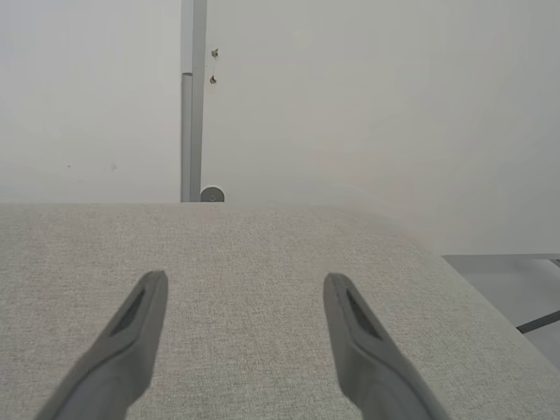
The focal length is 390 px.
<question>Need depth of the surface at 54,119 from the camera. Answer in a sentence.</question>
<answer>The depth is 516 mm.</answer>
<question>What's the z-distance of the surface at 530,294 from the camera? Tell me briefly.</question>
<answer>About 1002 mm from the camera.</answer>
<question>Of the two, the surface at 302,419 and the surface at 148,200, which is closest to the camera? Answer in a sentence.</question>
<answer>It looks like the surface at 302,419 is nearer.</answer>
<question>Depth-wise, how much farther is the surface at 155,44 than the surface at 309,221? Answer in a sentence.</question>
<answer>The surface at 155,44 is farther by 93 mm.</answer>
